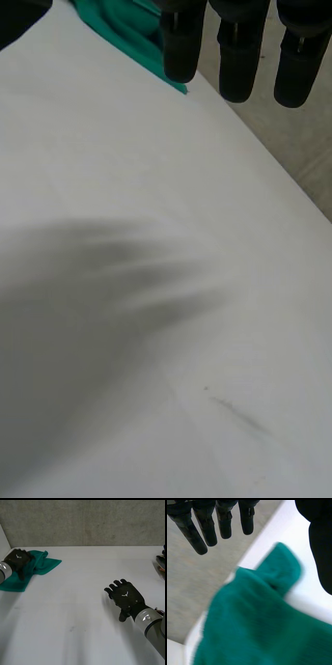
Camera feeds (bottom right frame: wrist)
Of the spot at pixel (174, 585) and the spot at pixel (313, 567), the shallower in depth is the spot at pixel (313, 567).
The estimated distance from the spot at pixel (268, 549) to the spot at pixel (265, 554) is 0.7 inches.
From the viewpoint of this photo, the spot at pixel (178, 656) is 15.7 inches away.
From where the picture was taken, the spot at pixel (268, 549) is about 15.3 inches away.
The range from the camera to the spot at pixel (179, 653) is 16.4 inches.
